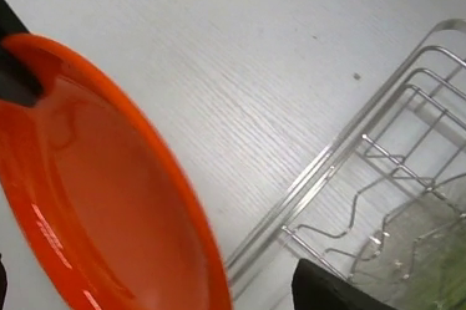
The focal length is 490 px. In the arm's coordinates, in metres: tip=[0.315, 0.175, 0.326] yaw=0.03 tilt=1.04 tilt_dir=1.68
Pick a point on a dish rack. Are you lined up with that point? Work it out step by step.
Dish rack: pixel (465, 107)
Spot straight below the gripper: (168, 273)
Error right in the image ~ 0.236 m
Error up in the image ~ 0.158 m
Image right, in the arm's axes = (cos(yaw), sin(yaw)) = (cos(0.03), sin(0.03)) = (1.000, 0.030)
Image up, in the arm's axes = (-sin(yaw), cos(yaw)) = (-0.030, 1.000)
Move = error right * image right + error up * image up = 0.236 * (1.000, 0.030) + 0.158 * (-0.030, 1.000) = (0.231, 0.165) m
New position = tip + move = (0.315, 0.175) + (0.231, 0.165) = (0.546, 0.340) m
Distance to move = sqrt(0.231**2 + 0.165**2) = 0.284 m
Lined up (within 0.02 m)? 0.284 >= 0.02, so no
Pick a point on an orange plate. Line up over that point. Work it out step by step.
Orange plate: pixel (106, 207)
Spot straight below the gripper: (168, 273)
Error right in the image ~ -0.030 m
Error up in the image ~ 0.030 m
Image right, in the arm's axes = (cos(yaw), sin(yaw)) = (cos(0.03), sin(0.03)) = (1.000, 0.030)
Image up, in the arm's axes = (-sin(yaw), cos(yaw)) = (-0.030, 1.000)
Move = error right * image right + error up * image up = -0.030 * (1.000, 0.030) + 0.030 * (-0.030, 1.000) = (-0.031, 0.029) m
New position = tip + move = (0.315, 0.175) + (-0.031, 0.029) = (0.284, 0.204) m
Distance to move = sqrt((-0.031)**2 + 0.029**2) = 0.042 m
Already lined up (within 0.02 m)? 0.042 >= 0.02, so no
